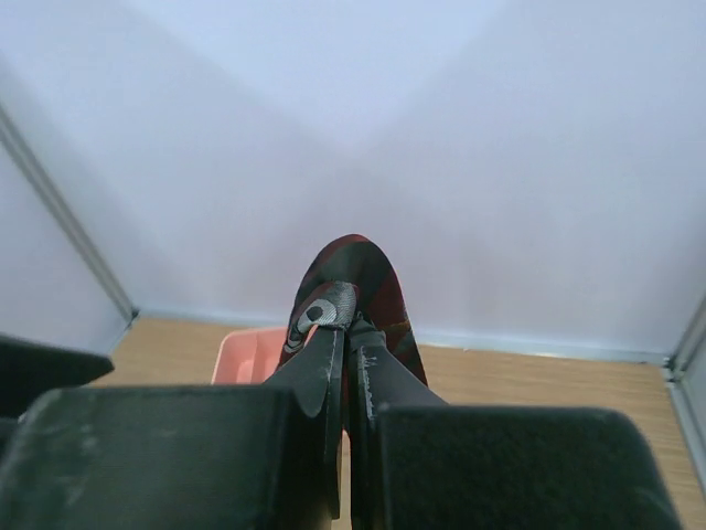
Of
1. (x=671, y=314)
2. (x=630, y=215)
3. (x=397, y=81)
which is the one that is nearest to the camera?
(x=397, y=81)

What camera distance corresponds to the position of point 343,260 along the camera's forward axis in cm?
13.4

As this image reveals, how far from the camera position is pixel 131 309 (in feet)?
3.52

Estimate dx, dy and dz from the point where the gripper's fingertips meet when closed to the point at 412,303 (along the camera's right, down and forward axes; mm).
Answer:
(114, 57, 695)

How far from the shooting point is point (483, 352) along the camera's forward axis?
0.82 m

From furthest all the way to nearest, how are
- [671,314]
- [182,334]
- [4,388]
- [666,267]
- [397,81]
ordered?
[182,334]
[671,314]
[666,267]
[397,81]
[4,388]

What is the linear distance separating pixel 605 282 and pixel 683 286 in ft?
0.37

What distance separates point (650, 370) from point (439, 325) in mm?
373

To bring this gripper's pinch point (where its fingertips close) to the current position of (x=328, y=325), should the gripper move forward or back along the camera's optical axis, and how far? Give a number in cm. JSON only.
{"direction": "back", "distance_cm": 2.9}

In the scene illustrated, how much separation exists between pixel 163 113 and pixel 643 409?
3.012 feet

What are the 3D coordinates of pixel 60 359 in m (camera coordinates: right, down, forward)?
(-0.185, 0.059, 0.268)

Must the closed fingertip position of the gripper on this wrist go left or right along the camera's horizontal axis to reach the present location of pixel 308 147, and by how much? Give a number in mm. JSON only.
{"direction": "left", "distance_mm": 70}

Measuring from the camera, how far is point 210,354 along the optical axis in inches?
36.22

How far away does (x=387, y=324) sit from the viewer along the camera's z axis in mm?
150

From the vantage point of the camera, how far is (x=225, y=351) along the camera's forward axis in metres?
0.82

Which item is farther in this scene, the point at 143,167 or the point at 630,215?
the point at 143,167

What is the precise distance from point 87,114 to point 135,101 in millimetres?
108

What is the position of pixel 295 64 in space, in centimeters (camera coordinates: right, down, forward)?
(-8.3, -27.7, 59.6)

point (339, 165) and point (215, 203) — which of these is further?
point (215, 203)

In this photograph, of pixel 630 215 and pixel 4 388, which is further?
pixel 630 215

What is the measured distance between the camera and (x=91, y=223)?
90.9cm

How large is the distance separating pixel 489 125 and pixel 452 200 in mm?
129

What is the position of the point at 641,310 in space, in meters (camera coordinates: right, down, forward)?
(0.490, 0.079, 0.731)

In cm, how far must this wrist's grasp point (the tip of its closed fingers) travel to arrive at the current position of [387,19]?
50.6

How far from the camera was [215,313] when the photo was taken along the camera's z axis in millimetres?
1008

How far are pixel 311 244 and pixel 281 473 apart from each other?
2.537 feet

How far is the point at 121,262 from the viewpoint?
3.190 ft
